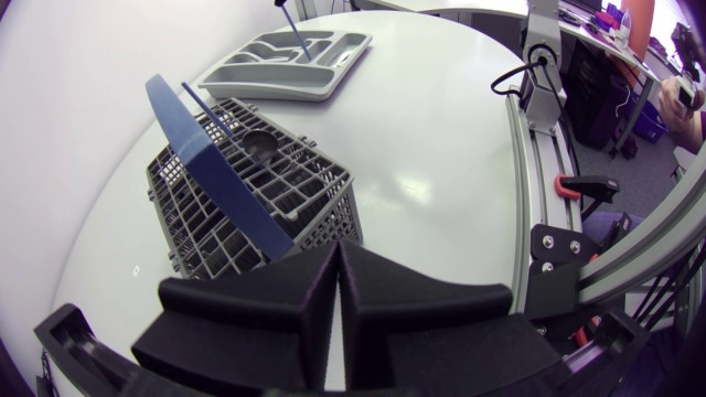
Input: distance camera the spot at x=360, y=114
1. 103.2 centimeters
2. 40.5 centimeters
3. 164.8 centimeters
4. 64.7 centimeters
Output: 2
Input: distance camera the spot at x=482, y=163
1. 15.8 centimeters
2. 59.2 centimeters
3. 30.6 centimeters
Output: 3
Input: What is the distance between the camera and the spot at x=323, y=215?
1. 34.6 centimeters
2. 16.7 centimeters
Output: 2
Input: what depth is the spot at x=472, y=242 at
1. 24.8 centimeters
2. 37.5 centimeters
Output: 1
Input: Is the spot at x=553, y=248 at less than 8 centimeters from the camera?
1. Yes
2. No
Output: 2
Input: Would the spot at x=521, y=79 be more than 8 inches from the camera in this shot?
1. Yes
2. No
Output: 1
